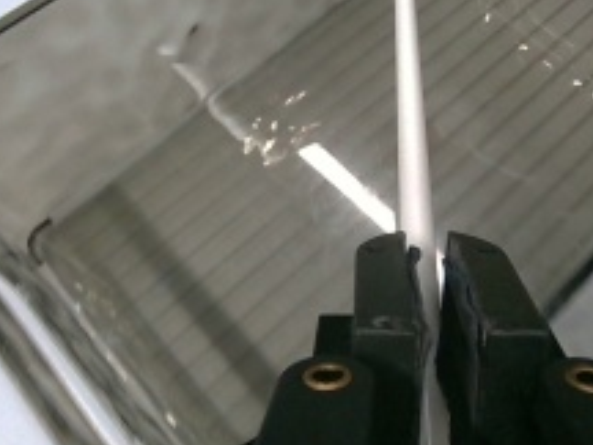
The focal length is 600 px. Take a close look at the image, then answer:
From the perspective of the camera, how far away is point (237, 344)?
202 millimetres

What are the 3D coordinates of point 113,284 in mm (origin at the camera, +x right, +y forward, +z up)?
(-64, 219, -22)

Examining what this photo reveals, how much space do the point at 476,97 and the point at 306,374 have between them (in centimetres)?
18.3

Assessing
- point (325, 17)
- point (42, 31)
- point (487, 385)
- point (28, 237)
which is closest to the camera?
point (487, 385)

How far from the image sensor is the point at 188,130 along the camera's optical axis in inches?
9.45

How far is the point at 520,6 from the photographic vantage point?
0.786 ft

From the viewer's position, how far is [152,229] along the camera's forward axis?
0.225m

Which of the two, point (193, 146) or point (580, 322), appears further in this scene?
point (193, 146)

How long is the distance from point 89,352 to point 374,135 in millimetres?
125

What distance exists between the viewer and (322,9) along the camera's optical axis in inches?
9.88

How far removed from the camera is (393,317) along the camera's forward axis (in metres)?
0.076

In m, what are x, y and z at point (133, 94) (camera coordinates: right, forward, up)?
(-0.056, 0.218, 0.045)

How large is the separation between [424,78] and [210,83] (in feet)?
0.274

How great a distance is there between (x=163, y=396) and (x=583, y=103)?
184 mm

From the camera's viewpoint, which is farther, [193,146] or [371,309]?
[193,146]

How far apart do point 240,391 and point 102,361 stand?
4.7 centimetres

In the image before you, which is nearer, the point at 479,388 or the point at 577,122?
the point at 479,388

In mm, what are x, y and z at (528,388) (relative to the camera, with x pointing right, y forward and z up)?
(28, 70, -20)

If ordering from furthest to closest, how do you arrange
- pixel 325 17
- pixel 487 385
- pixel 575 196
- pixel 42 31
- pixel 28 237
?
pixel 325 17
pixel 28 237
pixel 575 196
pixel 42 31
pixel 487 385

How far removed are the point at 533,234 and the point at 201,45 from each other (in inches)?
5.38

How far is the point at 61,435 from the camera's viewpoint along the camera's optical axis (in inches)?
7.89

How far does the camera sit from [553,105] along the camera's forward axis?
0.716 ft

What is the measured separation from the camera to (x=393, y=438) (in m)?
0.072
